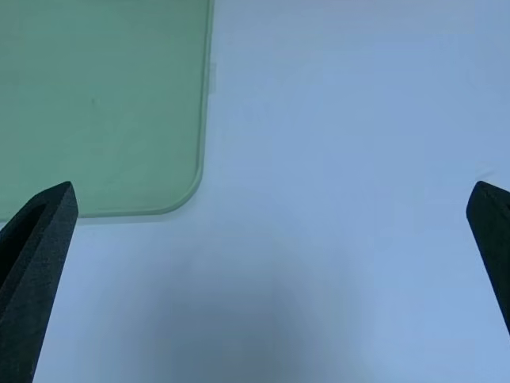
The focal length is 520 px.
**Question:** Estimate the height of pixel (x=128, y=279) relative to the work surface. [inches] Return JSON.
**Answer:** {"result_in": 0.0}

